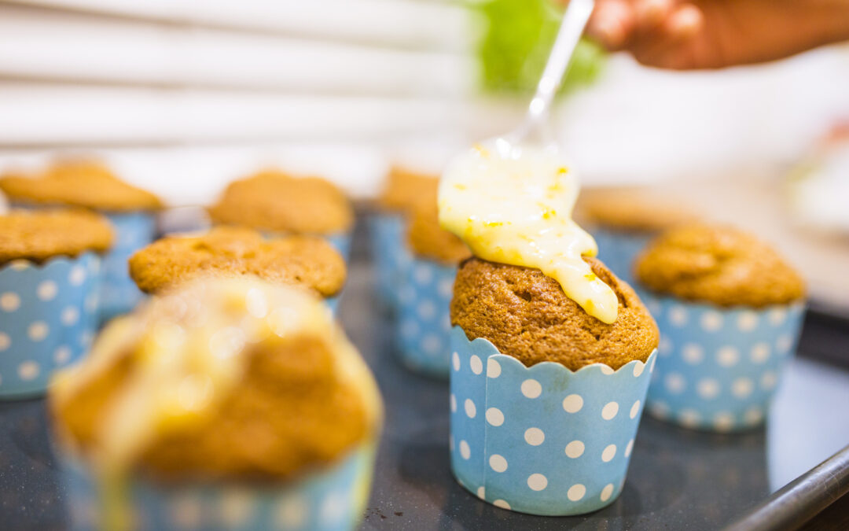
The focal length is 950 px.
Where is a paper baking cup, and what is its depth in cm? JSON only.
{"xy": [232, 500], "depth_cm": 18.5}
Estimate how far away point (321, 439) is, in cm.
19.3
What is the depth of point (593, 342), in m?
0.275
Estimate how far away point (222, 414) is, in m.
0.189
